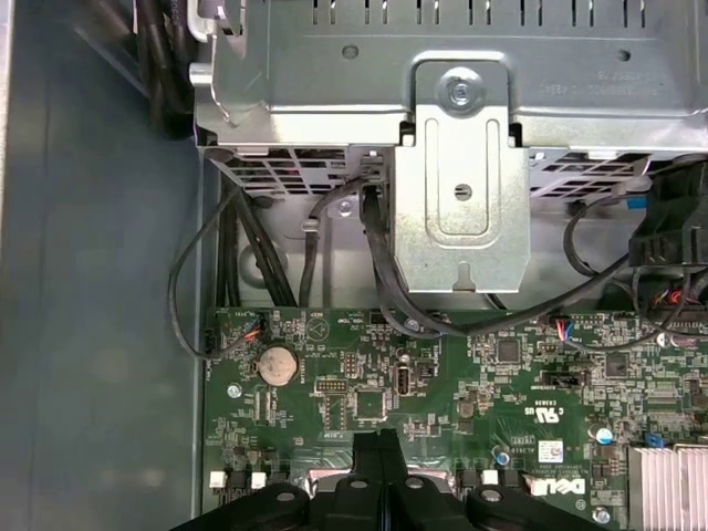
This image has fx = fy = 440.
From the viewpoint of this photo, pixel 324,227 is 25 centimeters away.
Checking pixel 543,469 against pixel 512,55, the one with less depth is pixel 512,55.
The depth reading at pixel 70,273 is 12 centimeters.
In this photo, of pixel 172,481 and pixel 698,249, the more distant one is pixel 172,481.
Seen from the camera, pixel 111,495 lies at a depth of 15 centimeters.
